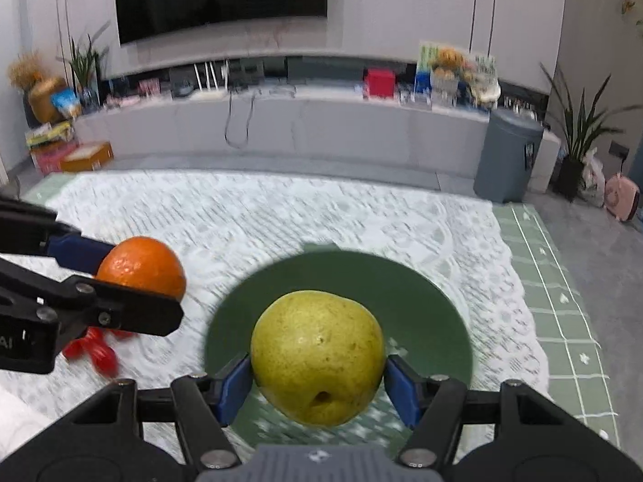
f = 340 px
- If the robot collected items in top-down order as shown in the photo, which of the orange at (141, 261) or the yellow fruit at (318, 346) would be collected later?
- the yellow fruit
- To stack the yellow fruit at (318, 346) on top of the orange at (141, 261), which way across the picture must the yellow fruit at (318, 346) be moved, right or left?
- left
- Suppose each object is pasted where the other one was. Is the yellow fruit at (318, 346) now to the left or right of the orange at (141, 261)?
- left
